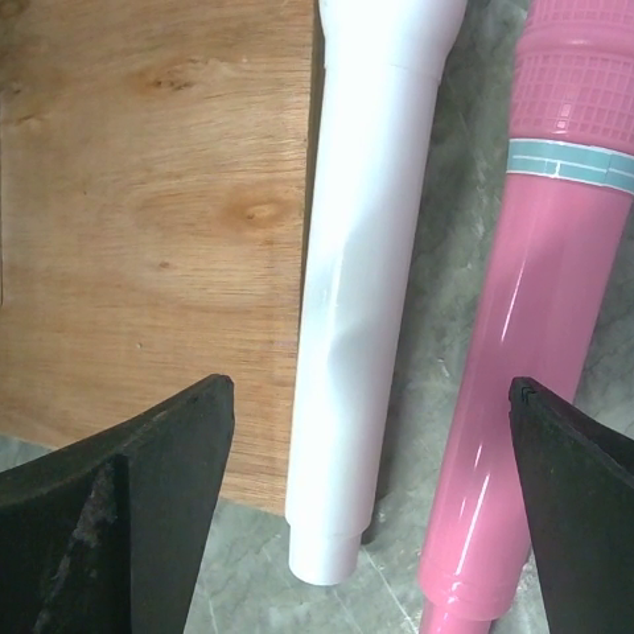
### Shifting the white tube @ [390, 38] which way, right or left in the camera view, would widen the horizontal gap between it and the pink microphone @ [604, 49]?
Left.

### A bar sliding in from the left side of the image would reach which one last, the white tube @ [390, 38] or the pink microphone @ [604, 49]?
The pink microphone.

